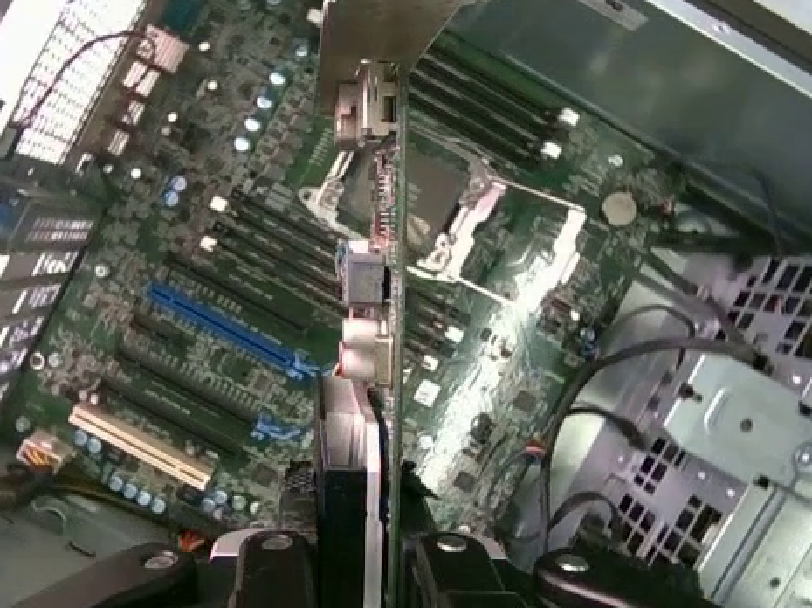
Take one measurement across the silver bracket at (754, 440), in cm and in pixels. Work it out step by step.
Physical span ≈ 4.9 cm
Edges: (735, 477), (784, 387)
Span in pixels = √((784 - 735)² + (477 - 387)²) = 102 px
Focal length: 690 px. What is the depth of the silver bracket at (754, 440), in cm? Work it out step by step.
Distance from the camera = focal length × physical span / span in pixels = 690 × 4.9 / 102 = 33.1 cm
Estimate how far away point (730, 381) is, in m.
0.319
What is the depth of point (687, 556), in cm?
33.9
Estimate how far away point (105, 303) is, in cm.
39.3
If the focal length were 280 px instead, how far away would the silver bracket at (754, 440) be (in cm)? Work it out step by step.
Distance from the camera = focal length × physical span / span in pixels = 280 × 4.9 / 102 = 13.5 cm
